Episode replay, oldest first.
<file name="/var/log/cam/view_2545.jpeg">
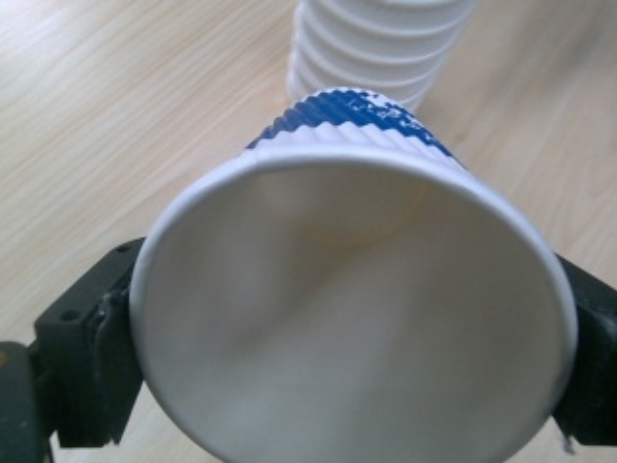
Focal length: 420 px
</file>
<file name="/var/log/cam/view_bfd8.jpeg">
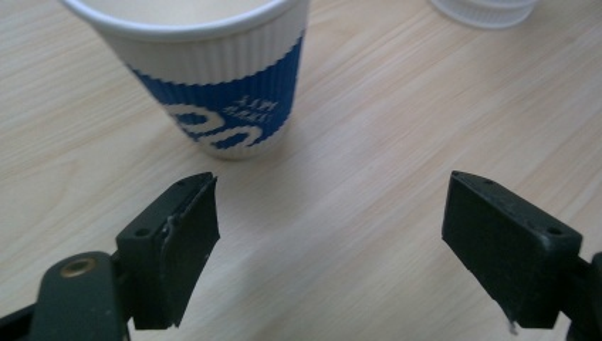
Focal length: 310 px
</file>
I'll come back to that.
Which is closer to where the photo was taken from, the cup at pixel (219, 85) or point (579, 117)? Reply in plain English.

It looks like the cup at pixel (219, 85) is nearer.

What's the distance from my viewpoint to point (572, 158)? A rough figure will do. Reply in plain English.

Estimated at 17 cm.

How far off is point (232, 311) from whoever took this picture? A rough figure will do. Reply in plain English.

13 cm from the camera.

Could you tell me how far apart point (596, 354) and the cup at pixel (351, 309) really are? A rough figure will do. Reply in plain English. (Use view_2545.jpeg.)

roughly 6 cm

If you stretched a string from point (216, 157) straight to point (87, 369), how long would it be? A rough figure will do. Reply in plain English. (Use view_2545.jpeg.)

Somewhere around 18 cm.

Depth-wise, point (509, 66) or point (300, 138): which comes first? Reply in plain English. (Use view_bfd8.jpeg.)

Point (300, 138) is closest.

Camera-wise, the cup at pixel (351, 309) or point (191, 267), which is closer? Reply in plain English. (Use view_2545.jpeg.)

Point (191, 267) is nearer.

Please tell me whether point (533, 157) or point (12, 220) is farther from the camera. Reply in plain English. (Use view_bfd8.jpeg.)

The more distant is point (533, 157).

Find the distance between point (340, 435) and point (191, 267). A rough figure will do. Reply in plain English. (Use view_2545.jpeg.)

I get 5 cm.

